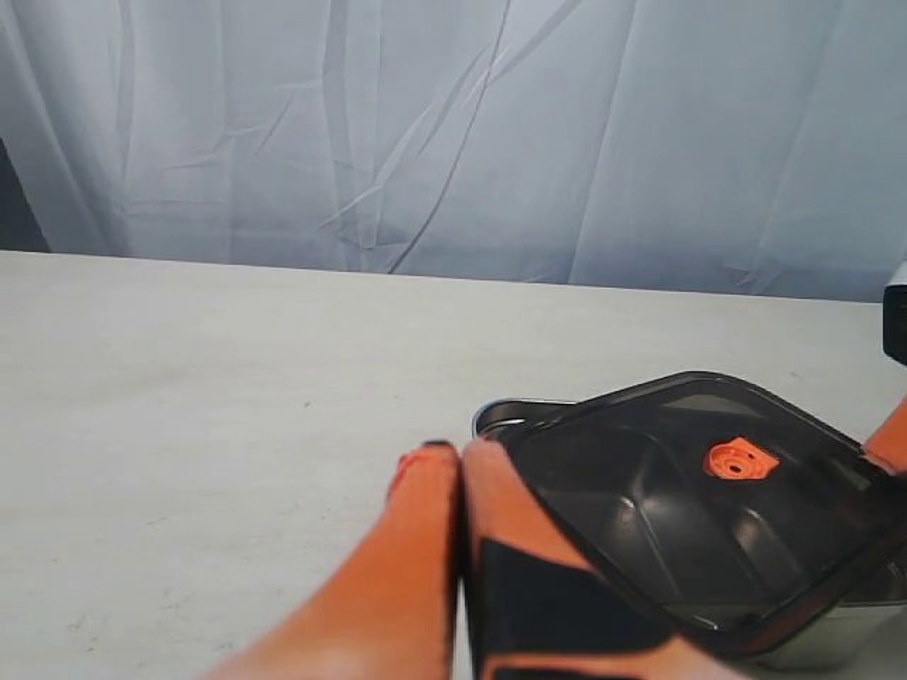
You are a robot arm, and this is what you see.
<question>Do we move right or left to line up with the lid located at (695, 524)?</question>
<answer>Right for the lid located at (695, 524).</answer>
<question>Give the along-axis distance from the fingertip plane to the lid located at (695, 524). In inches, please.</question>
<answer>Still 9.0 in.</answer>
